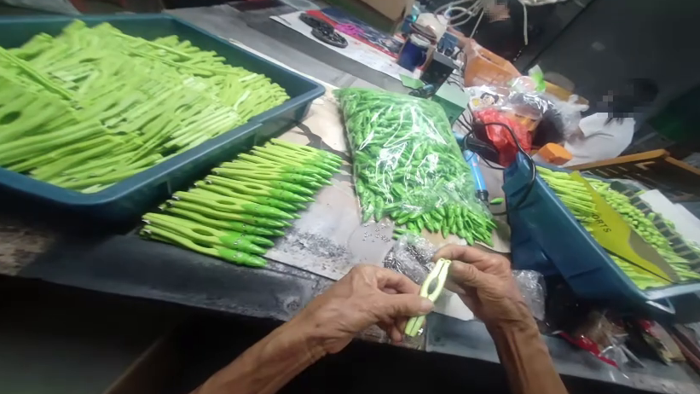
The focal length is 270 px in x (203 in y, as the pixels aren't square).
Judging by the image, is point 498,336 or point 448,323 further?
point 448,323

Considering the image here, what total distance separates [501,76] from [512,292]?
1834mm

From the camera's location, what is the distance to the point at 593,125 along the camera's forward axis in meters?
1.22

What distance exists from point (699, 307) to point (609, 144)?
1.12 m

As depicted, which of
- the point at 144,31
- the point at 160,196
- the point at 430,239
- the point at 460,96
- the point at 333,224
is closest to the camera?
the point at 160,196

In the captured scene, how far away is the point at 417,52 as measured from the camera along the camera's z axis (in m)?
1.00

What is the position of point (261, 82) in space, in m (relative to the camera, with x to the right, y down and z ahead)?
(-0.140, -0.251, 0.495)

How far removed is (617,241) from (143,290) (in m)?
0.59

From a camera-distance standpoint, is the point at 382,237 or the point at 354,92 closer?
the point at 382,237

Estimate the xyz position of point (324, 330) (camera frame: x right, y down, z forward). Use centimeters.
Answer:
(-1.5, 11.6, 17.6)

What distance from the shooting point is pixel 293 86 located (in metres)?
0.52

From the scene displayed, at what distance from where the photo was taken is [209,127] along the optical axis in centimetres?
37.3

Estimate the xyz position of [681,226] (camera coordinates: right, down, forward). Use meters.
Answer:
(0.675, 0.080, 0.430)

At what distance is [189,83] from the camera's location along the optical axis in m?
0.41

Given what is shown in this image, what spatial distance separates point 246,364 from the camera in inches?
6.69

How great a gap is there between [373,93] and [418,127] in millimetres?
130

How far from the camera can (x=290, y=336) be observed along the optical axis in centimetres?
17.4

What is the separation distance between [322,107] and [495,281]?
0.56 meters

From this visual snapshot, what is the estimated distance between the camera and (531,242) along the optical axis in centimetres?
38.4

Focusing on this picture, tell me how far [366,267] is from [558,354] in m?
0.35

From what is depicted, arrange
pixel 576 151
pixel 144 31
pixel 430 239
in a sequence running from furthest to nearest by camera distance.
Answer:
pixel 576 151
pixel 144 31
pixel 430 239

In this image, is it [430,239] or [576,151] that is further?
[576,151]

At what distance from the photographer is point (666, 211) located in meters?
0.47
